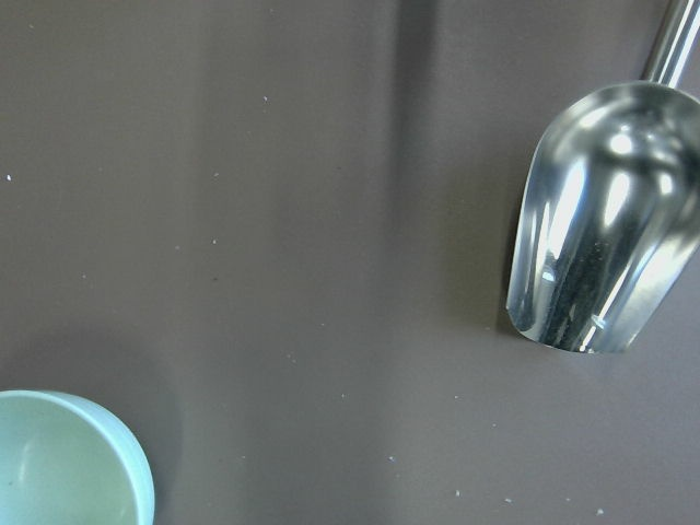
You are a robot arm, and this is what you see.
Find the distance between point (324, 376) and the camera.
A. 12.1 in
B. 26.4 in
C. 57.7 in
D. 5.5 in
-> A
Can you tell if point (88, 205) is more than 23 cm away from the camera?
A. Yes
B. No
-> A
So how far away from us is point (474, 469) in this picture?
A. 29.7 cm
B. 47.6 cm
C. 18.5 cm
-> A
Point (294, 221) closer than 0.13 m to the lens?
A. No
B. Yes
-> A
